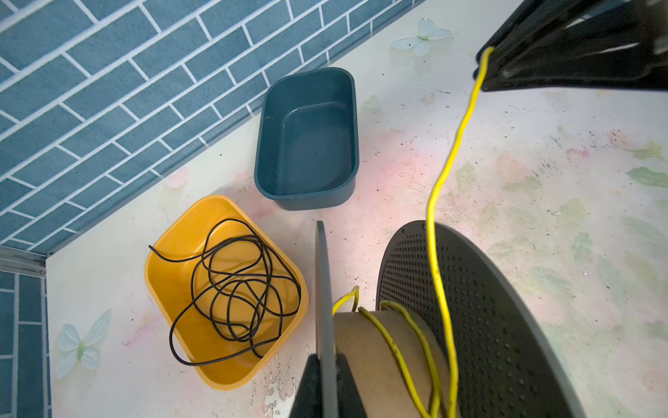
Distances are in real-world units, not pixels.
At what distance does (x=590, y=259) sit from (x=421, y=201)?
21.3 cm

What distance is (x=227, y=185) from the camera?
460 mm

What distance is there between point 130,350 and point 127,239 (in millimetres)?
198

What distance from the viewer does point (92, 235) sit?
1.599 feet

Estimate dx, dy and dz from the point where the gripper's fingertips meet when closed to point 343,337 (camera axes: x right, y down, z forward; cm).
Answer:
(1.1, 0.5, 3.4)

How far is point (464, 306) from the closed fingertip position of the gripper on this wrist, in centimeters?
6.5

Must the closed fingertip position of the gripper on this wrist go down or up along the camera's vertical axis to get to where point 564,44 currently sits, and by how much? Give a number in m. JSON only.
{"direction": "up", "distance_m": 0.129}

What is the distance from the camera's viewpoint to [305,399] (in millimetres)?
70

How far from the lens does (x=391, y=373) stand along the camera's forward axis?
0.115m

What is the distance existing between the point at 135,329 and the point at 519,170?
0.657 m

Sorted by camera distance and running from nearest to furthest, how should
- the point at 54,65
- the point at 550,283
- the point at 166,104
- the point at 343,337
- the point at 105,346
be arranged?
the point at 343,337
the point at 550,283
the point at 54,65
the point at 105,346
the point at 166,104

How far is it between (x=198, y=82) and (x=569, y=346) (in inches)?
26.56

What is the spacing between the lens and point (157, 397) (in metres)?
0.345

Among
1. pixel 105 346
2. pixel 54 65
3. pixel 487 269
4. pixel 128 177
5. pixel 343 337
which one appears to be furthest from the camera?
pixel 128 177

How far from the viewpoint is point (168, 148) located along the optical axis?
0.506 meters

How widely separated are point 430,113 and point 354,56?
0.225 meters

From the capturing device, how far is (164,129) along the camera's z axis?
1.548 ft

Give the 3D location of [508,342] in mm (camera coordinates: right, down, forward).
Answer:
(63, 36, 80)

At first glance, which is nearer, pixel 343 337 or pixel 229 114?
pixel 343 337

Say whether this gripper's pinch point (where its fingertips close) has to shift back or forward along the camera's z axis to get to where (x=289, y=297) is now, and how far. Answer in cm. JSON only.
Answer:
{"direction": "forward", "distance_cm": 25.9}

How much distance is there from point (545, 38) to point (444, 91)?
0.388m

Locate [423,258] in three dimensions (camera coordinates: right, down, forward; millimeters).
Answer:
(59, 17, 139)

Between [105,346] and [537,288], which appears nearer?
[537,288]

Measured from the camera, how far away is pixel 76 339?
1.339 feet

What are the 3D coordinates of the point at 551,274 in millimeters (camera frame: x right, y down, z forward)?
(291, 54, 299)

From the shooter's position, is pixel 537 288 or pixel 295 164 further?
pixel 295 164

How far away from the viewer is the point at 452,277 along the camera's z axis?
0.111 meters
